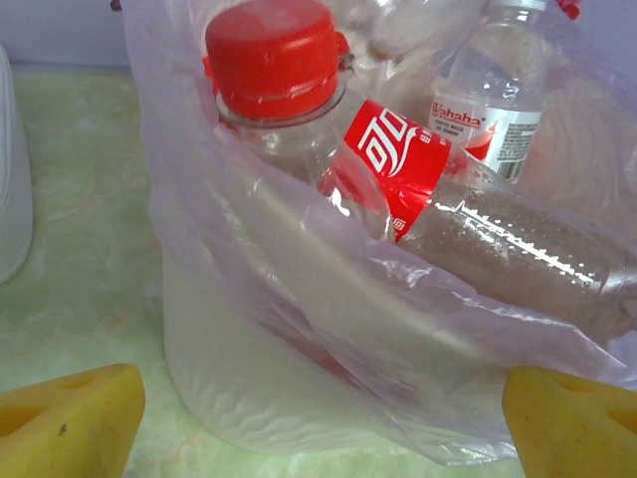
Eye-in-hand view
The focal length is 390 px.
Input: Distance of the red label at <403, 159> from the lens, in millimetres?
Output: 171 mm
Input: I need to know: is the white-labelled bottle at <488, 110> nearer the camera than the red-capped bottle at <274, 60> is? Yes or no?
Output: No
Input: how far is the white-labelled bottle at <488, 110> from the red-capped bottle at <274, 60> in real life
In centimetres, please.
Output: 18.7 cm
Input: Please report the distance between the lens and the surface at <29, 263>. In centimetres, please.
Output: 34.1 cm
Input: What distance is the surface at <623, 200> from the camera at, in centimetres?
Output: 21.4 cm
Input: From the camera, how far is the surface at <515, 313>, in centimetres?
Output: 9.5 cm
